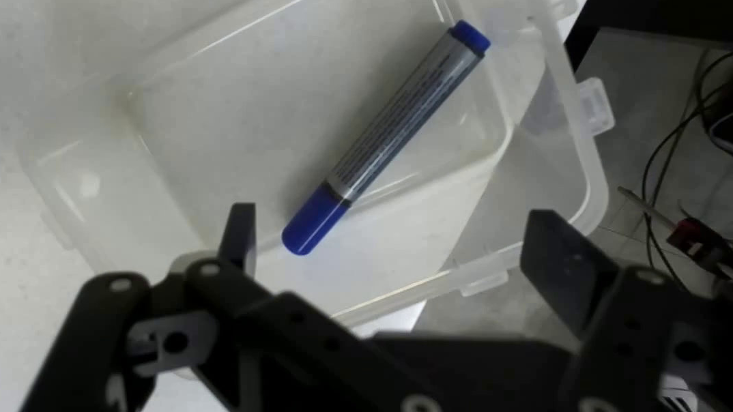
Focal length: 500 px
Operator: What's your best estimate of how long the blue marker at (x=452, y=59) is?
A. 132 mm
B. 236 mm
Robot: A
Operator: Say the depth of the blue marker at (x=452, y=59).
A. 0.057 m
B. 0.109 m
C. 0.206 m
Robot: C
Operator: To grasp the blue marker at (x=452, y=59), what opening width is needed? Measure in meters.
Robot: 0.018 m.
